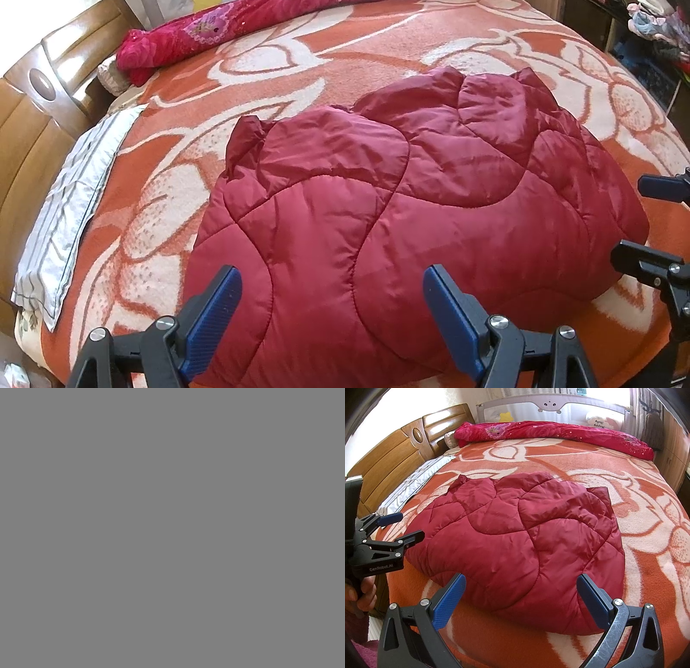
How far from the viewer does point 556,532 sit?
0.645 ft

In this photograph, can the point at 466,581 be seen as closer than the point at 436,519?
Yes

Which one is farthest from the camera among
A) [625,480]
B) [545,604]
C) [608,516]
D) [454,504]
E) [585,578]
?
[625,480]

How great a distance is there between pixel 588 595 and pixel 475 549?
160mm

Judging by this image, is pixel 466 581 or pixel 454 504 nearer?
pixel 466 581

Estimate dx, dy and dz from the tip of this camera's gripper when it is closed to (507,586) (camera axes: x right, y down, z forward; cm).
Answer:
(-1.8, 2.9, 3.2)

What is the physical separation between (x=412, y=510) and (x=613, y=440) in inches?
52.57

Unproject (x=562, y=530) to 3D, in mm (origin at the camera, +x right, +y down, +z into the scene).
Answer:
(64, -7, 197)

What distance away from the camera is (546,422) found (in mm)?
780

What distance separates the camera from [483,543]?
193 mm

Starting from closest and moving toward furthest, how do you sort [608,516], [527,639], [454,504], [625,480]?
1. [527,639]
2. [608,516]
3. [454,504]
4. [625,480]

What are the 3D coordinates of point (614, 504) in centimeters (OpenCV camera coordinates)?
(29.9, -9.8, 33.6)

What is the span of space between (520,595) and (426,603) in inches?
4.67

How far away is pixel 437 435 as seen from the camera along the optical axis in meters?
0.865

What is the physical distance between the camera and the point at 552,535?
196 millimetres

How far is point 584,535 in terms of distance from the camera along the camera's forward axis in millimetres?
195

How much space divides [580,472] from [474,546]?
48.5cm

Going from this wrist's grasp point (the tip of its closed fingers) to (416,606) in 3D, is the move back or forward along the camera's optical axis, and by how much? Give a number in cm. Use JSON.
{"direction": "back", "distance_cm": 7.7}

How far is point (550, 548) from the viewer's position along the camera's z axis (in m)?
0.185

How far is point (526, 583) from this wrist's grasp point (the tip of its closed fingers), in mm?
41

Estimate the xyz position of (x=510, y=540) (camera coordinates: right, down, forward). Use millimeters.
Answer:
(-15, 7, 195)

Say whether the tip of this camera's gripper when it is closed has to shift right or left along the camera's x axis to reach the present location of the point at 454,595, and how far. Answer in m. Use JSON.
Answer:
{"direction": "left", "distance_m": 0.051}

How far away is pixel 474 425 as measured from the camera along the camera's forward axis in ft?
2.967

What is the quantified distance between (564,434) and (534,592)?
1.019 meters

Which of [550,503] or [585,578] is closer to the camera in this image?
[585,578]

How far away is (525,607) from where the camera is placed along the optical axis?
0.152 metres

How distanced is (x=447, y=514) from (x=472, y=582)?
16.6cm
